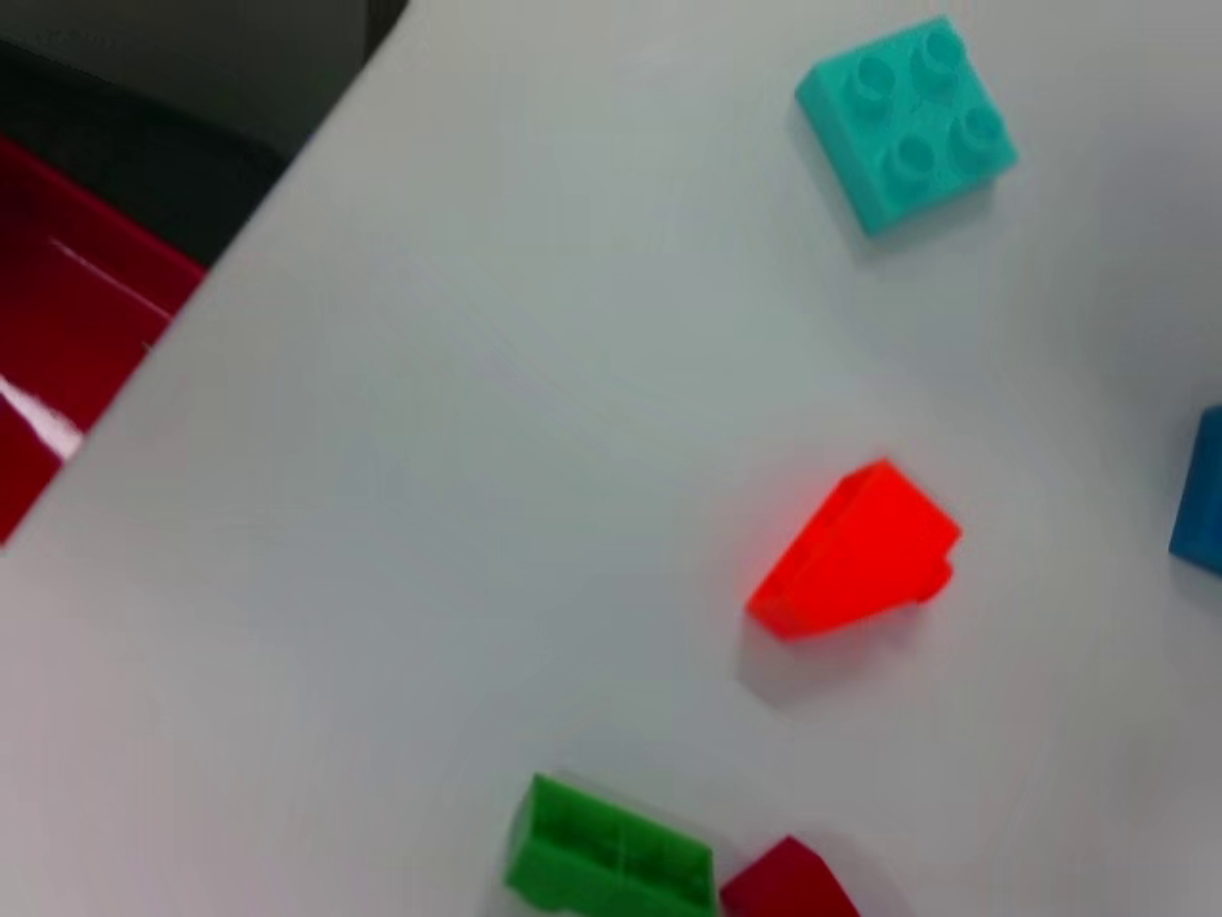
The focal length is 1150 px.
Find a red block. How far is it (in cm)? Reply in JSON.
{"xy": [852, 551], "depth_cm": 19.2}
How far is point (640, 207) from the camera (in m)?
0.210
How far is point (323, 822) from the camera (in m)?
0.176
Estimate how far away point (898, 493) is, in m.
0.196
